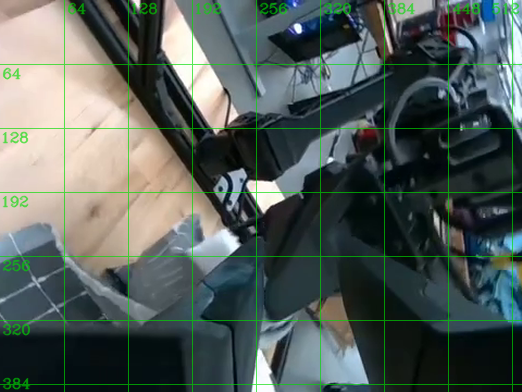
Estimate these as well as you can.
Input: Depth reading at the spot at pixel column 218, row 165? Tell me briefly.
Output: 51.0 cm or so.
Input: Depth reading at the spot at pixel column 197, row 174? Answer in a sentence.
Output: It's roughly 52.8 cm from the lens.
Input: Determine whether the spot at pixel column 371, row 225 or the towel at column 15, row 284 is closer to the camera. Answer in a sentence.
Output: I'd say the spot at pixel column 371, row 225.
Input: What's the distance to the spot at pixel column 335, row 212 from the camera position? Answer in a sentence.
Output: Its depth is about 15.4 cm.
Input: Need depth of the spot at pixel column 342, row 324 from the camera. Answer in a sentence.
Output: The depth is 182.9 cm.
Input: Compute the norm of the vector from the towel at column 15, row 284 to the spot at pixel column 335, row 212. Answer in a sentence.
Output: My estimate is 30.0 cm.
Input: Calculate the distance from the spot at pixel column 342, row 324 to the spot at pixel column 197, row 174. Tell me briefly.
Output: approx 156.7 cm
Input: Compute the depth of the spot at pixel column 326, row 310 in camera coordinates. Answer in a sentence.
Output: The camera is 177.3 cm from the spot at pixel column 326, row 310.
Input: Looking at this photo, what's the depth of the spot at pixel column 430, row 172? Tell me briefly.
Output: Depth: 17.7 cm.
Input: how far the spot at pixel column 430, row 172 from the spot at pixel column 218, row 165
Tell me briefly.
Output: ~36.5 cm
